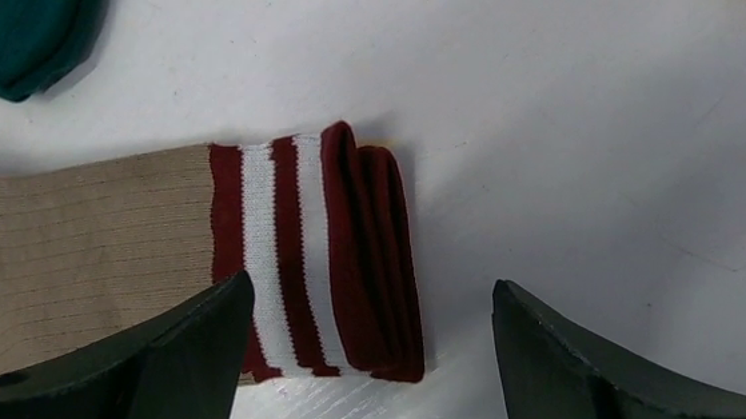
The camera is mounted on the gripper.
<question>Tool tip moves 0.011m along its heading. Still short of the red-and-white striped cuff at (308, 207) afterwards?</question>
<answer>yes</answer>
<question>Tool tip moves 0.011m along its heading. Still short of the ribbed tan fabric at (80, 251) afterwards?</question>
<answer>yes</answer>
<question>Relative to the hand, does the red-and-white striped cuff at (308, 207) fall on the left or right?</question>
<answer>left</answer>
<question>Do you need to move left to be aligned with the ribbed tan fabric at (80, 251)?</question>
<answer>yes</answer>
